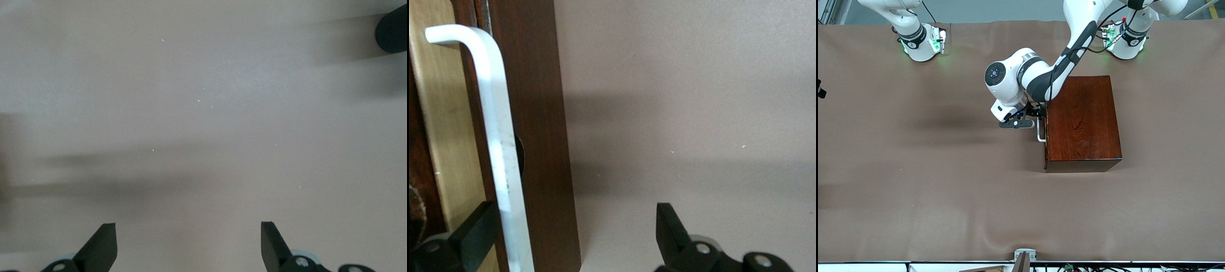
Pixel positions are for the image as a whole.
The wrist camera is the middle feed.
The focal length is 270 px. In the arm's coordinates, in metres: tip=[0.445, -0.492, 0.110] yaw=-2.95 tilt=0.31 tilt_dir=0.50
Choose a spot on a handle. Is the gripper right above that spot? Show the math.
Handle: pixel (497, 125)
Spot straight below the gripper: (618, 154)
Offset right in the picture ≈ -0.023 m
Offset up in the picture ≈ 0.064 m
Picture right, in the arm's axes = (cos(yaw), sin(yaw)) = (cos(-2.95), sin(-2.95)) = (-0.982, -0.190)
Picture up, in the arm's axes = (-sin(yaw), cos(yaw)) = (0.190, -0.982)
Move = offset right × picture right + offset up × picture up = -0.023 × (-0.982, -0.190) + 0.064 × (0.190, -0.982) = (0.035, -0.058) m
Goal = tip + move = (0.445, -0.492) + (0.035, -0.058) = (0.480, -0.550) m
Distance to move = √(0.035² + (-0.058)²) = 0.068 m
Lined up (within 0.02 m)? 0.068 ≥ 0.02, so no
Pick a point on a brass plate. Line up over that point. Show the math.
Brass plate: pixel (436, 120)
Spot straight below the gripper: (618, 154)
Offset right in the picture ≈ -0.055 m
Offset up in the picture ≈ 0.066 m
Picture right, in the arm's axes = (cos(yaw), sin(yaw)) = (cos(-2.95), sin(-2.95)) = (-0.982, -0.190)
Picture up, in the arm's axes = (-sin(yaw), cos(yaw)) = (0.190, -0.982)
Move = offset right × picture right + offset up × picture up = -0.055 × (-0.982, -0.190) + 0.066 × (0.190, -0.982) = (0.067, -0.054) m
Goal = tip + move = (0.445, -0.492) + (0.067, -0.054) = (0.512, -0.546) m
Distance to move = √(0.067² + (-0.054)²) = 0.086 m
Lined up before moving (within 0.02 m)? 0.086 ≥ 0.02, so no
